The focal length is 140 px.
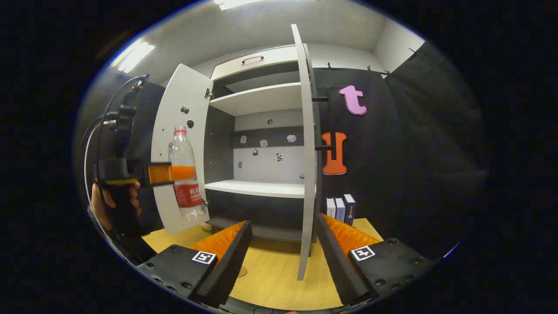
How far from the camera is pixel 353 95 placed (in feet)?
2.692

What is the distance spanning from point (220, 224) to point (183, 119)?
0.556 metres

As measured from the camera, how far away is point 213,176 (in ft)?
2.159

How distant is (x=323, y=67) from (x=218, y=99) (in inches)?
36.56

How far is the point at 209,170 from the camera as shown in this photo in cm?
62.5

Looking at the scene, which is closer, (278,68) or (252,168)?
(278,68)

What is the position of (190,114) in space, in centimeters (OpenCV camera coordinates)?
(-37.8, -22.3, 47.0)

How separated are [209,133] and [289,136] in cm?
43.5

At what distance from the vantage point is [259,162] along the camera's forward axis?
32.32 inches

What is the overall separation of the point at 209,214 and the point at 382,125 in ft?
4.115

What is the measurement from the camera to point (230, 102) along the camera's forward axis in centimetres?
60.3

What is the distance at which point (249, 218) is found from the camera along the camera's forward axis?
2.150 ft

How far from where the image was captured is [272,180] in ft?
2.637

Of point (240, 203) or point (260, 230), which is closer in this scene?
point (260, 230)

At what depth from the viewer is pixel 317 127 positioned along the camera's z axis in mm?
422

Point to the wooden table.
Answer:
(270, 279)

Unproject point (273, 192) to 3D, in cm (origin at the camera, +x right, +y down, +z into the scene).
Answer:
(-2.5, 13.4, 49.9)

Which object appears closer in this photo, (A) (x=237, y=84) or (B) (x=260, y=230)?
(B) (x=260, y=230)
